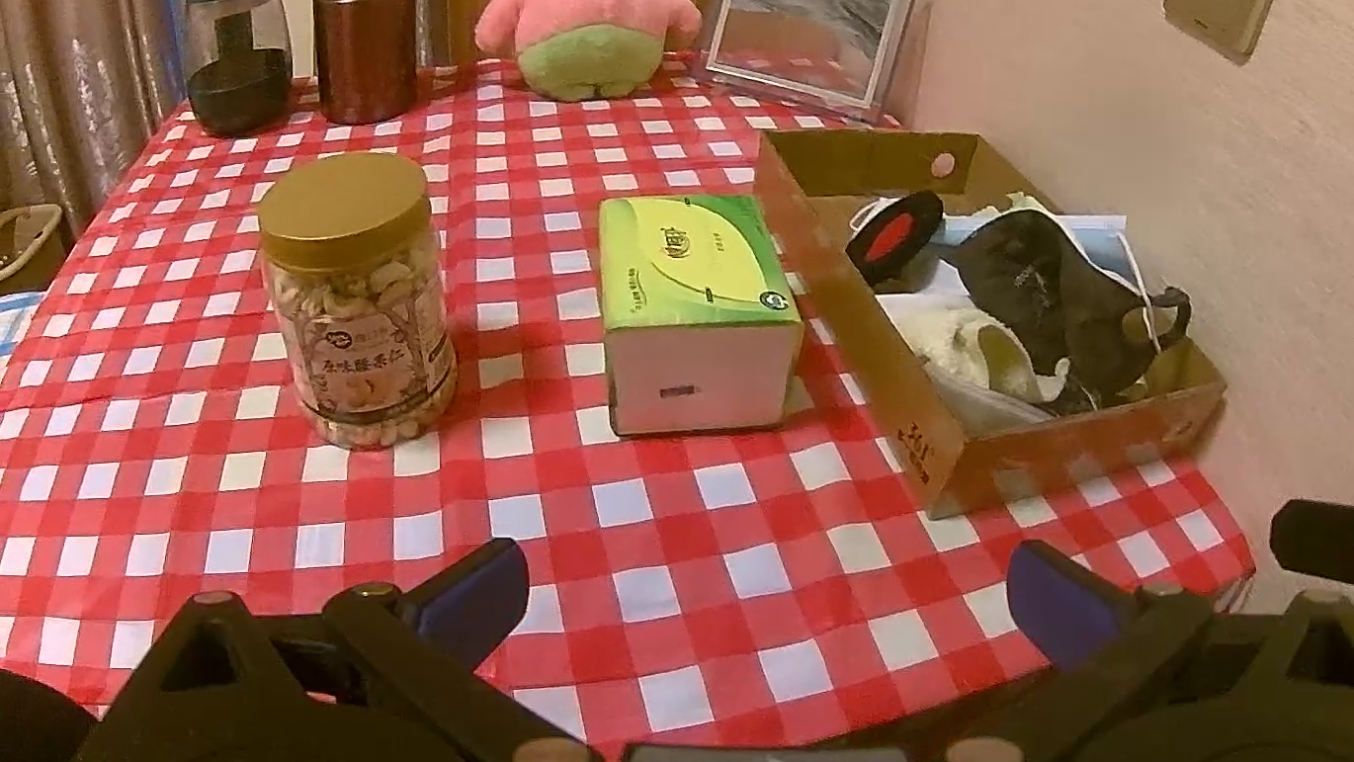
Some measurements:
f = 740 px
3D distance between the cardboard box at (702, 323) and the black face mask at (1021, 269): 8.0 inches
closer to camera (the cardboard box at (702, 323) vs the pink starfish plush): the cardboard box
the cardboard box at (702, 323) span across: 3.7 inches
